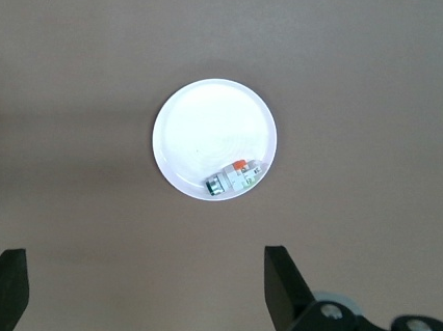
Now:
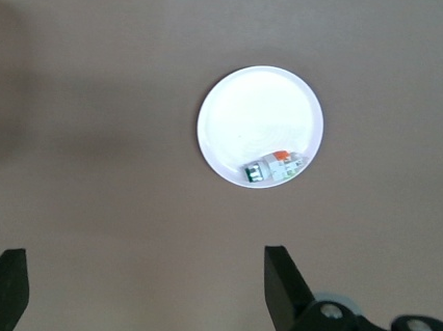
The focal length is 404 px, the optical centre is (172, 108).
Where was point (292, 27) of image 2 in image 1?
[232, 38]
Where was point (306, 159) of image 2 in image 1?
[265, 165]
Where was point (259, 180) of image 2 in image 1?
[220, 192]
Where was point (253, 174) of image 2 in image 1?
[214, 187]
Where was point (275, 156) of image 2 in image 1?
[233, 166]
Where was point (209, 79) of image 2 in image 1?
[159, 98]
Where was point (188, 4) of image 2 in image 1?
[128, 29]
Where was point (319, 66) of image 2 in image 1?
[265, 72]
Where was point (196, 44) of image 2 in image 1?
[141, 66]
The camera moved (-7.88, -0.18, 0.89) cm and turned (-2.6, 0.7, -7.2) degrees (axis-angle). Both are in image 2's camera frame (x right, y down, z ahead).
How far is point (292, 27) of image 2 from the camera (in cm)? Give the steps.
Match in image 1: (232, 38)
Lens distortion: small
Without the rotation = (232, 38) rotated by (2.6, -0.7, 7.2) degrees = (237, 27)
Shift in x = 237 - 292 = -55 px
Pixels from centre = 237 - 172 = 65 px
Depth = (focal length · move right - pixels from centre · move ahead) / shift = (404 · (-7.88) - 65 · 0.89) / (-55) = (-3183.52 - 57.85) / (-55) = -3241.37 / (-55) = 58.9 cm
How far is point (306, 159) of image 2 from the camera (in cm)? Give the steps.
Match in image 1: (265, 165)
Lens distortion: small
Without the rotation = (265, 165) rotated by (2.6, -0.7, 7.2) degrees = (253, 157)
Shift in x = 253 - 306 = -53 px
Pixels from centre = 253 - 172 = 81 px
Depth = (focal length · move right - pixels from centre · move ahead) / shift = (404 · (-7.88) - 81 · 0.89) / (-53) = (-3183.52 - 72.09) / (-53) = -3255.61 / (-53) = 61.4 cm
